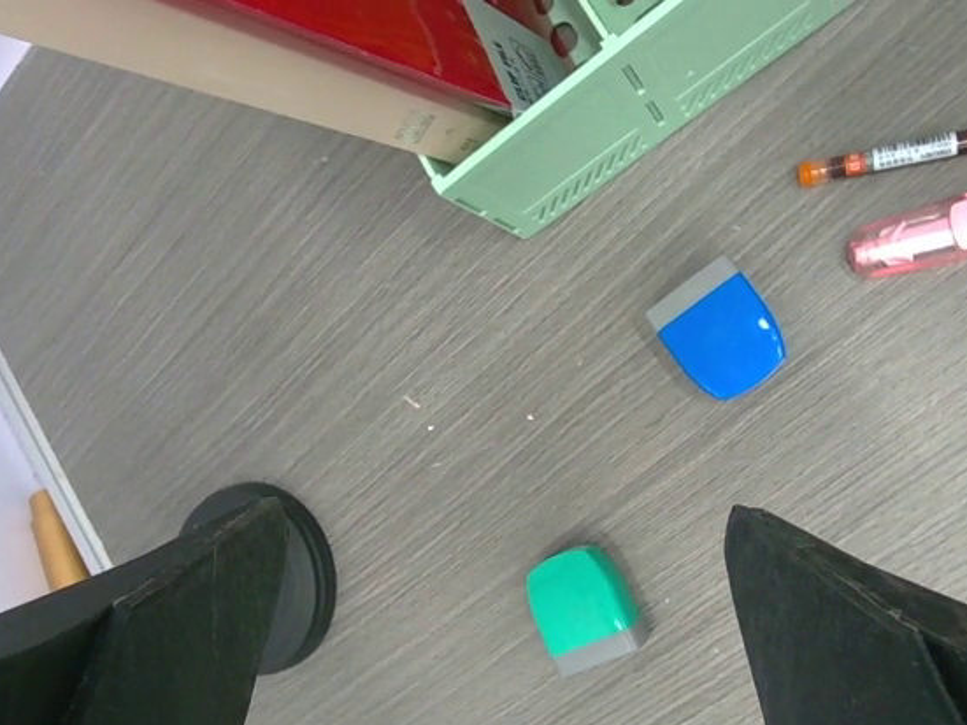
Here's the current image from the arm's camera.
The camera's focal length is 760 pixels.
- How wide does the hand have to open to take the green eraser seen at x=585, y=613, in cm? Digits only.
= 4.5
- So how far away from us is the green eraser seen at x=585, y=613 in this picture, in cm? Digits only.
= 34.1
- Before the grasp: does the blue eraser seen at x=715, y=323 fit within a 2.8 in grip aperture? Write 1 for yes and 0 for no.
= 1
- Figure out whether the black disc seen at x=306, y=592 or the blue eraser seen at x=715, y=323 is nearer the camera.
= blue eraser
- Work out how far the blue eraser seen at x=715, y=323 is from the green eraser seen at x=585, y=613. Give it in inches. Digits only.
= 5.5
